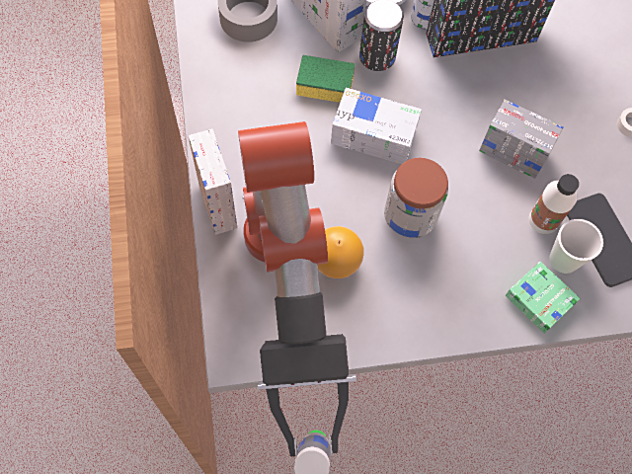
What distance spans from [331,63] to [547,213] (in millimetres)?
451

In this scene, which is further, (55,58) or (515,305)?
(55,58)

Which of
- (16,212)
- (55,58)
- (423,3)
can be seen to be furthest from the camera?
(55,58)

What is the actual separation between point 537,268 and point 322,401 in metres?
1.006

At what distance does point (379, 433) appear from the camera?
2.141 meters

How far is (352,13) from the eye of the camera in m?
1.410

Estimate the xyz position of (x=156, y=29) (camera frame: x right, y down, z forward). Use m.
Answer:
(-0.510, -0.665, 2.631)

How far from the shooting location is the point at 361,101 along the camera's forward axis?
4.511 ft

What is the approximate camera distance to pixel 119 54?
1151 mm

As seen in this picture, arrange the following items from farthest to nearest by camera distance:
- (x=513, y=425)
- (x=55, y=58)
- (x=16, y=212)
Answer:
(x=55, y=58) → (x=16, y=212) → (x=513, y=425)

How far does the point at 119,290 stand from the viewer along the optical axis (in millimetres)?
987

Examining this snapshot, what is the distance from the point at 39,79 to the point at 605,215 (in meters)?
1.838

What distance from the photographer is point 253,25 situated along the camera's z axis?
4.761 feet

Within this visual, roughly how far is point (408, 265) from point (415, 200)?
135 mm

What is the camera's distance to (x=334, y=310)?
1.294 m

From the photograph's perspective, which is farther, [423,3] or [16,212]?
[16,212]

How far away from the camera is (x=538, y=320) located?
127.4 cm

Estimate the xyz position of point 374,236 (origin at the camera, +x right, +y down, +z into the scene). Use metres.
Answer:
(0.096, -0.001, 1.347)

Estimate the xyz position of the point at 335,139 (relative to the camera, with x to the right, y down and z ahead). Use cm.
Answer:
(3.3, -16.5, 139.6)

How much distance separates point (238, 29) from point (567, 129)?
0.606 meters

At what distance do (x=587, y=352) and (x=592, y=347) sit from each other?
2.1 centimetres

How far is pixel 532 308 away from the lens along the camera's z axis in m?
1.275
